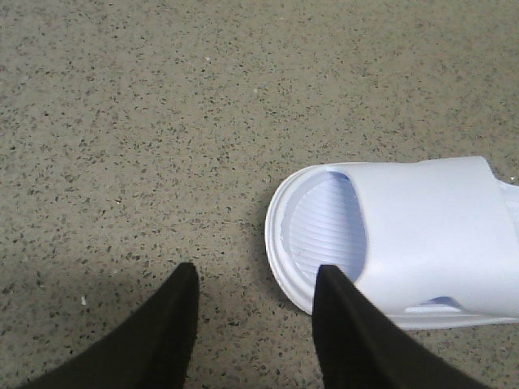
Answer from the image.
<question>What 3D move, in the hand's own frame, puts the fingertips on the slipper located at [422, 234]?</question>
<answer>Right: 0.084 m; down: 0.026 m; forward: 0.082 m.</answer>
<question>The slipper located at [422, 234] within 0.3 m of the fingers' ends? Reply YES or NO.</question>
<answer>YES.</answer>
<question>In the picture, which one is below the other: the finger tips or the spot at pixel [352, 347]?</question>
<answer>The spot at pixel [352, 347].</answer>
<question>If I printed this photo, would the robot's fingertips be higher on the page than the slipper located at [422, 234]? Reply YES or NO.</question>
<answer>NO.</answer>
